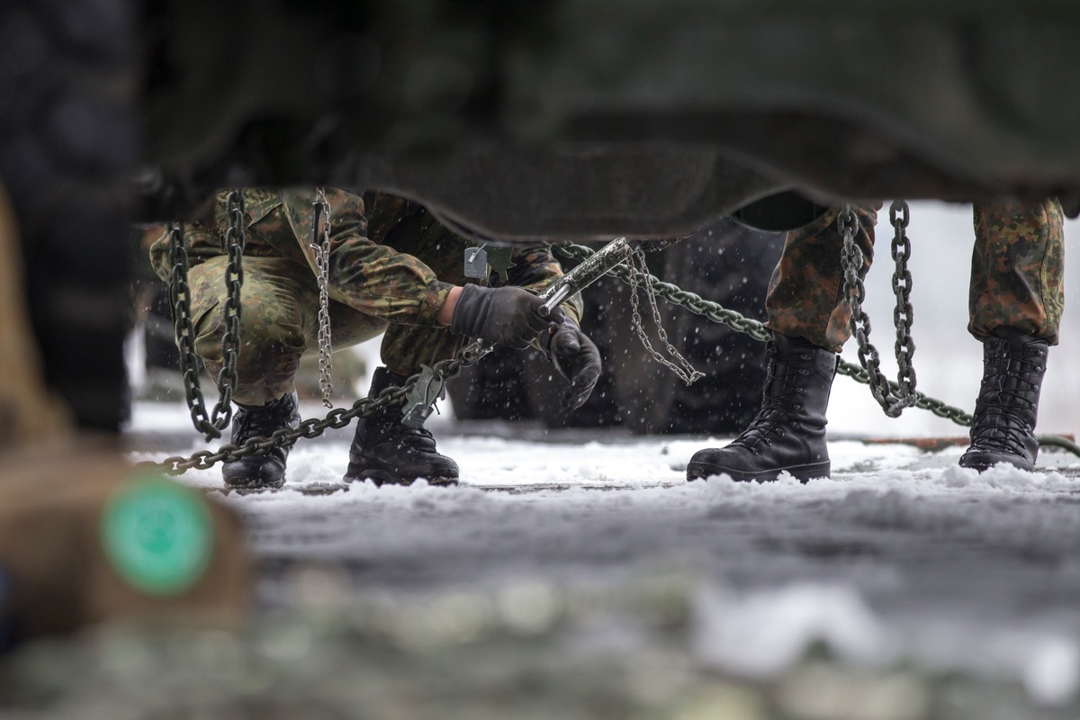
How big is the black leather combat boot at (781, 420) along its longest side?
~0.30 metres
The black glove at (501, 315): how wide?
~0.11 metres
